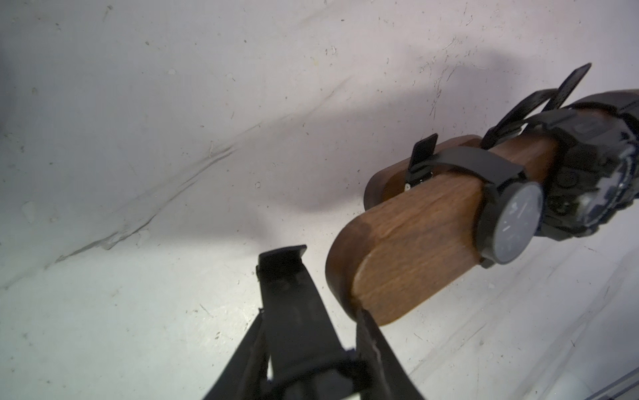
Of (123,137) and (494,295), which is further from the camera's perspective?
(494,295)

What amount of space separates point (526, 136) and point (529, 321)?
0.249 m

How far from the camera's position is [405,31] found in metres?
0.189

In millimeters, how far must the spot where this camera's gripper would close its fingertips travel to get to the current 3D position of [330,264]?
24

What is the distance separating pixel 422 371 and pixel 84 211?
0.293 meters

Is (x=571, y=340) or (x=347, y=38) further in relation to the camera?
(x=571, y=340)

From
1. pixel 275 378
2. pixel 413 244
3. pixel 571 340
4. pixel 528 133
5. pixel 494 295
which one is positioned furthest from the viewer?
pixel 571 340

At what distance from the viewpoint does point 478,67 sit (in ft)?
0.709

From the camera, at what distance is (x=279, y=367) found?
0.206 ft

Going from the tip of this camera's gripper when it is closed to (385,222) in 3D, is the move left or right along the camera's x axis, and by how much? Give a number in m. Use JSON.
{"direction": "right", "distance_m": 0.031}

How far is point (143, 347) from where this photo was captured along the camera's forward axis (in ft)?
0.472

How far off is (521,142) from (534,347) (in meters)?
0.281

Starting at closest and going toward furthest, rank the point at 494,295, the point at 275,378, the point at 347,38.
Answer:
the point at 275,378 → the point at 347,38 → the point at 494,295

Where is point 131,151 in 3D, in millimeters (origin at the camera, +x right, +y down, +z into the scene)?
(-111, -26, 136)

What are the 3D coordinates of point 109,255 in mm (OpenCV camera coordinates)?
(-124, 33, 136)

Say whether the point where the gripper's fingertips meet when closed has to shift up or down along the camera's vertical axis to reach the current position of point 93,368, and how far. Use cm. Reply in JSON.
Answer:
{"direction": "down", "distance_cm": 4.7}

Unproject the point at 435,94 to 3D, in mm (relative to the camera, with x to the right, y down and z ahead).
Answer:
(109, -87, 202)

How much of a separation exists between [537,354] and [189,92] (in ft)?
1.440

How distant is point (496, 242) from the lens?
0.105 meters

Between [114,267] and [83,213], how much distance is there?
0.034 meters

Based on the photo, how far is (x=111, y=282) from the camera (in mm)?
137

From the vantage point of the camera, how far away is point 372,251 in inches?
3.56

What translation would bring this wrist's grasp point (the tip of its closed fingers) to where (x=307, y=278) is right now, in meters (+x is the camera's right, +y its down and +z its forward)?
(-0.003, -0.022, -0.011)

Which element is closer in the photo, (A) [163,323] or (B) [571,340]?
(A) [163,323]

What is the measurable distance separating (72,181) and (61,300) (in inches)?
2.57

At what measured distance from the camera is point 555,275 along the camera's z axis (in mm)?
271

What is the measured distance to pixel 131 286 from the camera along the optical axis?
0.459 feet
